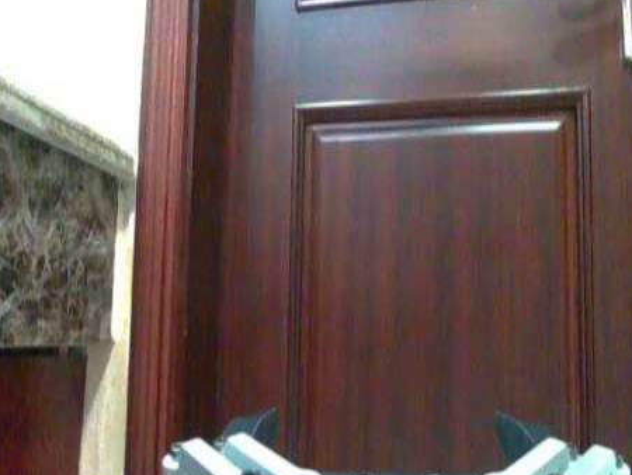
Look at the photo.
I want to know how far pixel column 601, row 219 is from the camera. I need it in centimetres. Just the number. 59.8
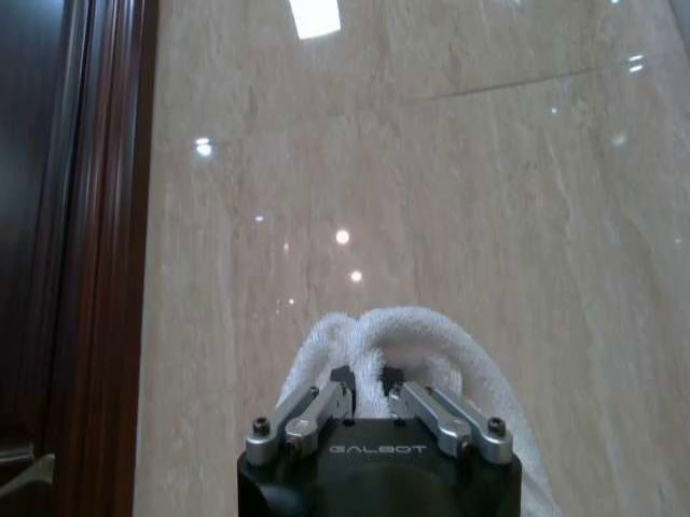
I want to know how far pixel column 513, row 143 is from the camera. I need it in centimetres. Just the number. 31.0
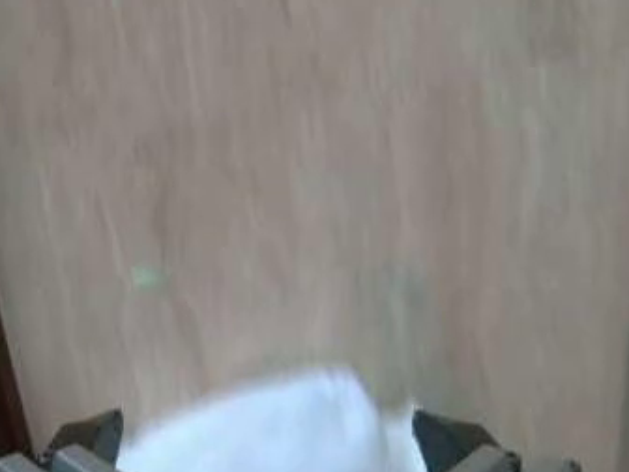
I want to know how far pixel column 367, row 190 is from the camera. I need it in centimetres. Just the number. 44.9
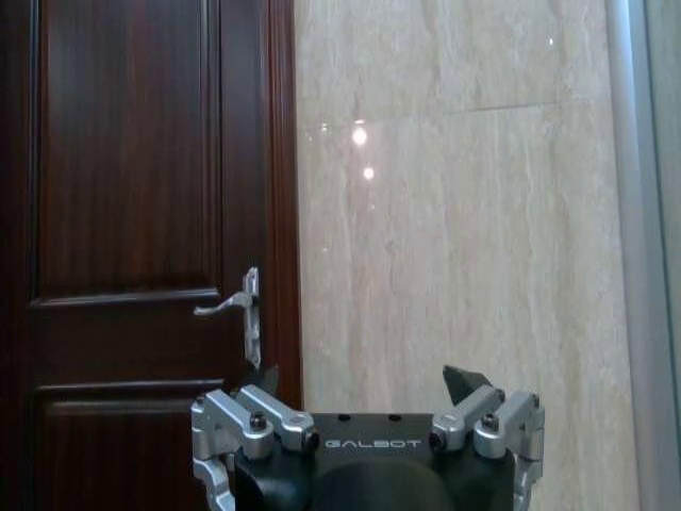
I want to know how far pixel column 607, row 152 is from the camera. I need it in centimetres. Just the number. 53.5
